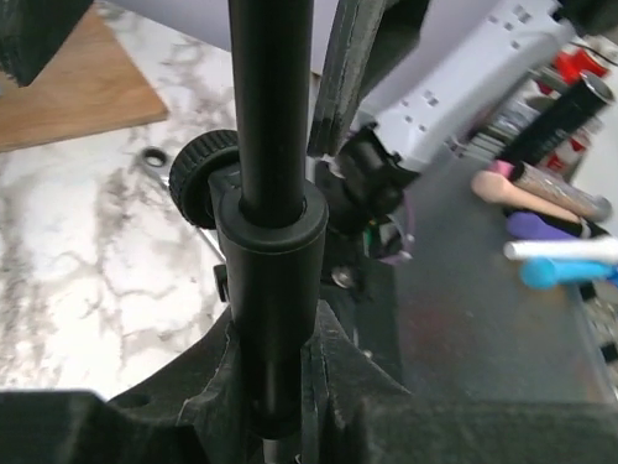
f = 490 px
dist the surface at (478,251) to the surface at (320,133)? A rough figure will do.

27 inches

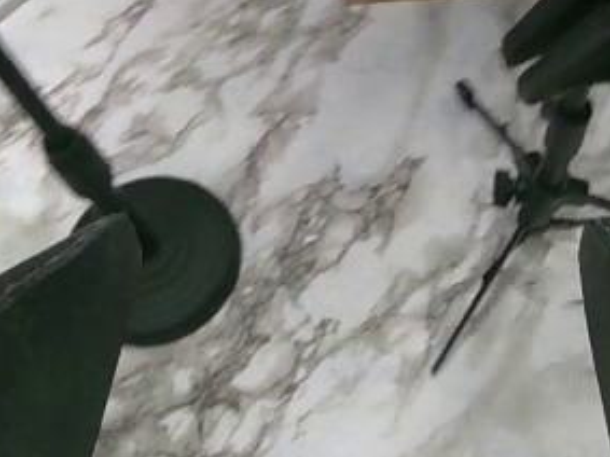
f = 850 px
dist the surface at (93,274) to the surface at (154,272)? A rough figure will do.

15 inches

